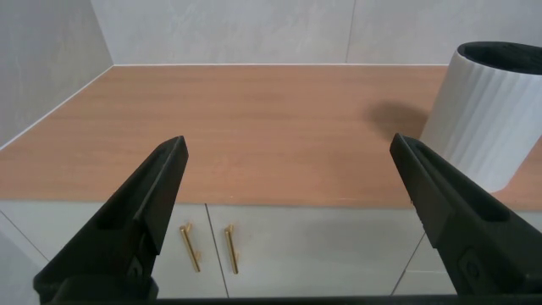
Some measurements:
What's the camera's distance to the holder at (487, 110)? Answer: That's 368 mm.
What's the camera's distance to pixel (274, 286)? Answer: That's 682 mm.
What's the camera's distance to pixel (442, 91)? Answer: That's 428 mm.
What's the camera's distance to pixel (238, 273)? Answer: That's 638 mm.
What's the camera's distance to pixel (63, 198)? Answer: That's 461 mm.
What's the camera's distance to pixel (177, 108)? Answer: That's 685 mm.
